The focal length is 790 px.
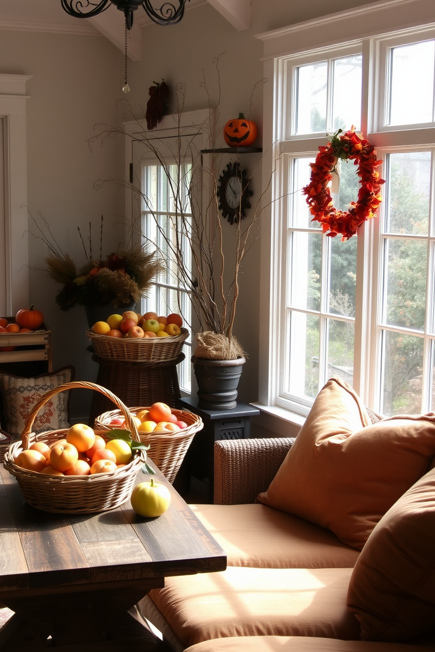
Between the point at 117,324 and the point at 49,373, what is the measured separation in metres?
0.50

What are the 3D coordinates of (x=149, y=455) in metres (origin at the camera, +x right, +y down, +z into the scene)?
(-0.25, 0.47, 2.88)

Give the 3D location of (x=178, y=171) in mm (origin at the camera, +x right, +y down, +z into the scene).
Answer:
(-203, -805, 4141)

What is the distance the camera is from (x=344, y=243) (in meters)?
3.37

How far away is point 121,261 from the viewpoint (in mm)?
4752

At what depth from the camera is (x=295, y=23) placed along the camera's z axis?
11.4ft

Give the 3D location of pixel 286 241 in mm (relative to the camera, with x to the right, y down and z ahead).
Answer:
(324, -400, 3737)

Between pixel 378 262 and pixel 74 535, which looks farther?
pixel 378 262

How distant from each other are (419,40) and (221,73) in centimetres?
145

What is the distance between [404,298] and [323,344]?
1.87ft

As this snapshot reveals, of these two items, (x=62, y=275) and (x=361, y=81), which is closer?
(x=361, y=81)

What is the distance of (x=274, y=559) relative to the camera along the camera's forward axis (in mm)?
2439

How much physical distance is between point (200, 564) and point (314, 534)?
77cm

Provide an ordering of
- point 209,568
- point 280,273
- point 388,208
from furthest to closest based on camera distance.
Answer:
1. point 280,273
2. point 388,208
3. point 209,568

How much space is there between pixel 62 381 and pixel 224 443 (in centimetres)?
141

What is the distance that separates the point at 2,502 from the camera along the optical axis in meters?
2.25

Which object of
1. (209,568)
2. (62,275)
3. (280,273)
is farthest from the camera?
(62,275)

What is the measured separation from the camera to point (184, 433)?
9.52 feet

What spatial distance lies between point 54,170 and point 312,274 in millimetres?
2440

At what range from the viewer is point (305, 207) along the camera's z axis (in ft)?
12.0

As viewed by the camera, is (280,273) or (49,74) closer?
(280,273)

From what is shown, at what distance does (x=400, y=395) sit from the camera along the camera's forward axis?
310cm

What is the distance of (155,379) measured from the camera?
4.02 meters
